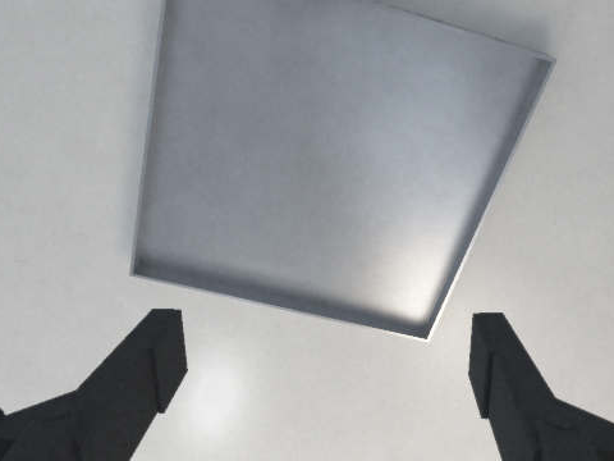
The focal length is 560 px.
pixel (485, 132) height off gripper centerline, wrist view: up 0.005 metres
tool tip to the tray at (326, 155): 0.313 metres
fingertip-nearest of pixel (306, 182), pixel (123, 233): pixel (306, 182)
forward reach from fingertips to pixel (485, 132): 0.313 metres
